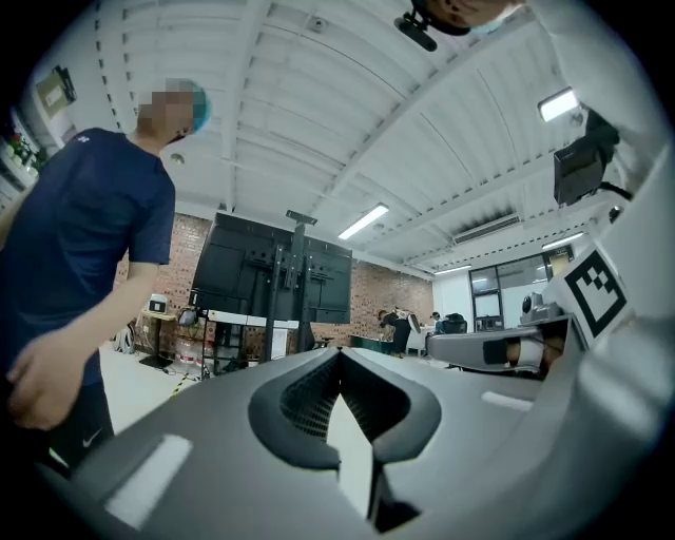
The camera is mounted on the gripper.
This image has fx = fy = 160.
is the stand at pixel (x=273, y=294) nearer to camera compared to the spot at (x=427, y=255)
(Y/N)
Y.
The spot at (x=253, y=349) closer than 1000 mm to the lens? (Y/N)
N.
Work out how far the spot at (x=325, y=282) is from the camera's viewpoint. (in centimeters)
125 cm.
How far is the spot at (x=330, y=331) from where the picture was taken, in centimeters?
305 cm.
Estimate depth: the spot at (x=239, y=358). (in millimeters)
1895 mm.
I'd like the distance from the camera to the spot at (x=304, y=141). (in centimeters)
152 cm.
